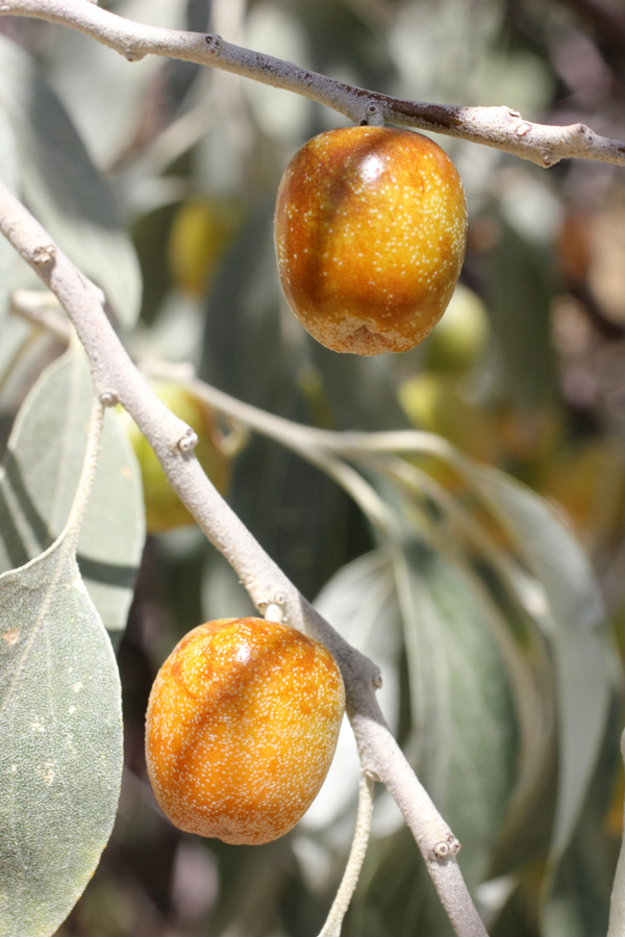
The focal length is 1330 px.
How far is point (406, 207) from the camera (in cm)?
8.2
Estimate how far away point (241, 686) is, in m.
0.084
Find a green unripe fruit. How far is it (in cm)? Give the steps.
Pixel: (153, 471)
Endpoints: (161, 532), (190, 390)
Apparent size = √((190 − 161)² + (532 − 390)²) = 145 px
Actual size ≈ 1.4 cm
Depth = focal length × actual size ÷ apparent size = 1330 × 1.4 ÷ 145 = 12.8 cm
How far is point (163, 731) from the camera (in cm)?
8.6
